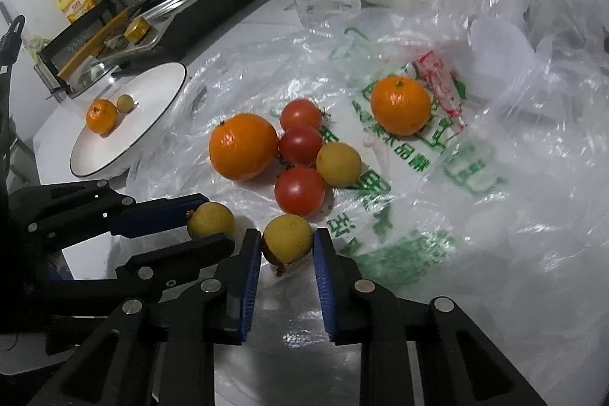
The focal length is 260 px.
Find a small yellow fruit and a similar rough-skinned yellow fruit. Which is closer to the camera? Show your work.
Small yellow fruit: at (338, 161), depth ≈ 14.0 cm
Similar rough-skinned yellow fruit: at (288, 235), depth ≈ 11.4 cm
Comparison: 11.4 < 14.0
Answer: similar rough-skinned yellow fruit
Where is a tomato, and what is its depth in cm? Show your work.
Pixel: (300, 186)
Edge pixels: (275, 186), (324, 195)
Apparent size = √((324 − 275)² + (195 − 186)²) = 50 px
Real size ≈ 2.7 cm
Distance = focal length × real size ÷ apparent size = 260 × 2.7 ÷ 50 = 14.0 cm
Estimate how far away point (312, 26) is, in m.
0.256
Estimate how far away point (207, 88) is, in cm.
18.7
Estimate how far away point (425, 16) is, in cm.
13.7
